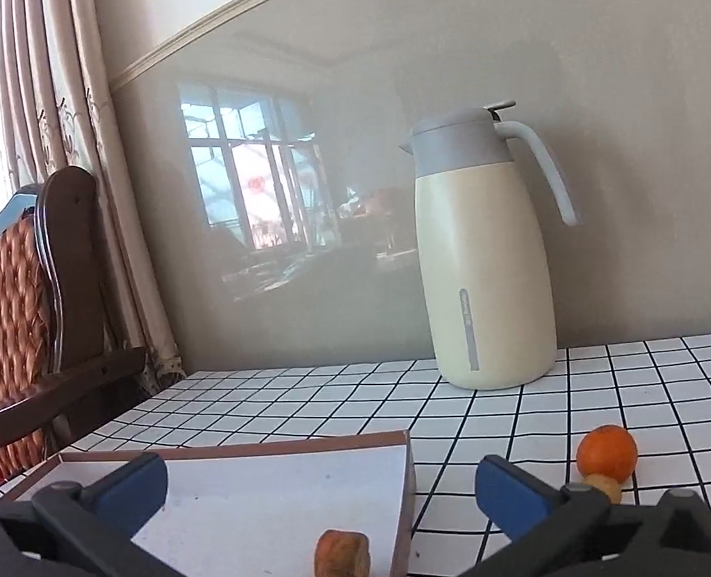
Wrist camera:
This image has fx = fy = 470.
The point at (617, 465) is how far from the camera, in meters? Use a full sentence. In camera coordinates, the point at (617, 465) has a depth of 0.246 m.
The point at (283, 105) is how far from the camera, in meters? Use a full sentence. In camera coordinates, the point at (283, 105) has a depth of 0.635 m.
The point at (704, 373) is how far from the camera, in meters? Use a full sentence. In camera coordinates, the point at (704, 373) has a depth of 0.358 m.
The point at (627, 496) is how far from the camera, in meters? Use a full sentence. In camera coordinates, the point at (627, 496) has a depth of 0.243 m.
